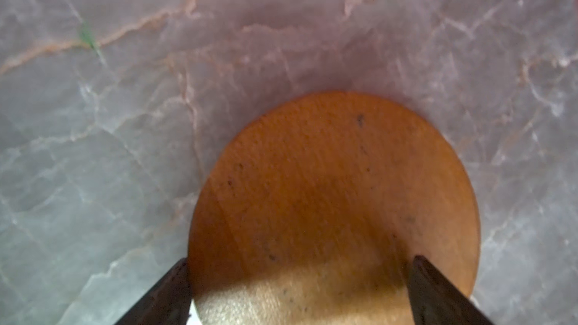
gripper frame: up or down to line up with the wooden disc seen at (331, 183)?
up
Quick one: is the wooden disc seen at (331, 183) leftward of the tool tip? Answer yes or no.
no
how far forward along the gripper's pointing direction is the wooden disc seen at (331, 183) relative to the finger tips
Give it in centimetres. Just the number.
1.0
